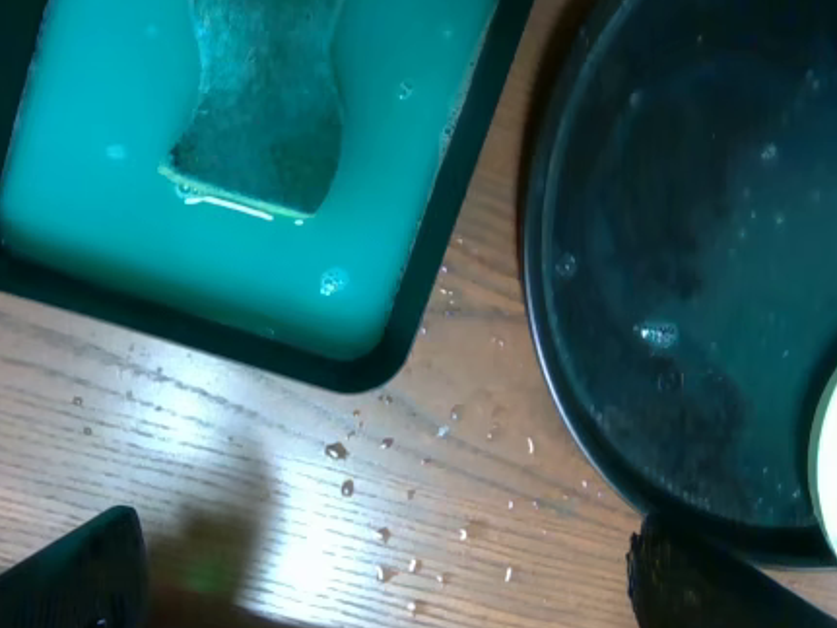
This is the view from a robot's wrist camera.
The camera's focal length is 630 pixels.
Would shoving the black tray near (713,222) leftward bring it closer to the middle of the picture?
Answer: yes
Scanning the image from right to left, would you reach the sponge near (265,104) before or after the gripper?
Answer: after
